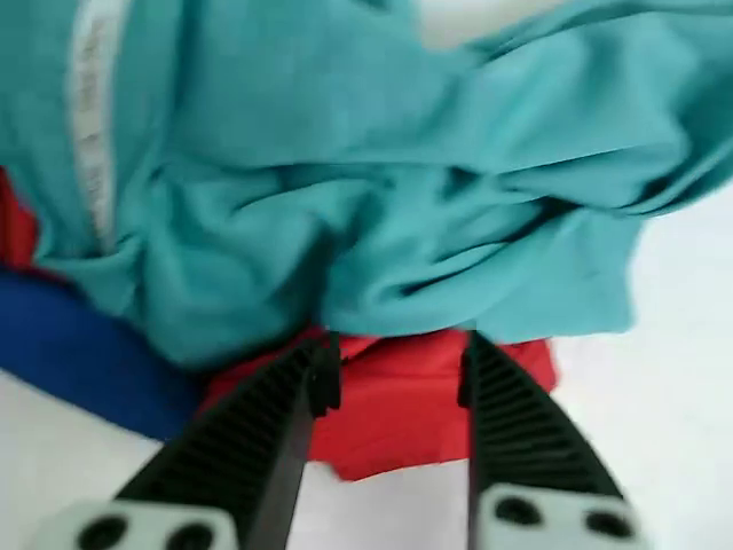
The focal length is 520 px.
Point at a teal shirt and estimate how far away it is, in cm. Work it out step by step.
Location: (401, 171)
Opposite edges: (14, 185), (722, 185)
Apparent size = 722 - 14 = 708 px
Real size ~ 25.1 cm
Distance from the camera = focal length * real size / apparent size = 520 * 25.1 / 708 = 18.4 cm
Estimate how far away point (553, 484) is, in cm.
8.2
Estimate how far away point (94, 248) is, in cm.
18.5
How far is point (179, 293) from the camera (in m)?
0.188
